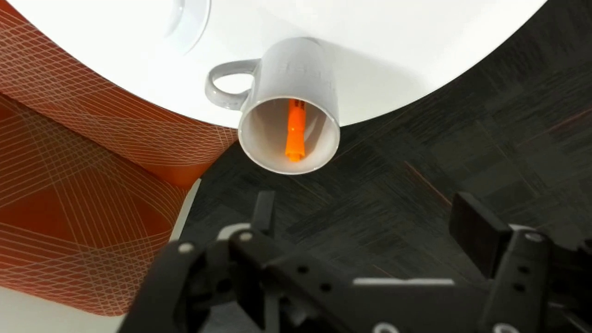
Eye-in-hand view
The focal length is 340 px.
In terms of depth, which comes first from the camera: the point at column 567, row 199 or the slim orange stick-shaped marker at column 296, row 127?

The slim orange stick-shaped marker at column 296, row 127, I think.

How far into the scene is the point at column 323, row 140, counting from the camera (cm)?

About 33.1 centimetres from the camera.

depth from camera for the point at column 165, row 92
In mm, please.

It's 414 millimetres away.

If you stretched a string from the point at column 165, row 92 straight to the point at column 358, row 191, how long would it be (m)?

Somewhere around 1.270 metres.

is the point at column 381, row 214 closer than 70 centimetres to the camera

no

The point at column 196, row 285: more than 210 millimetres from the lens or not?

no

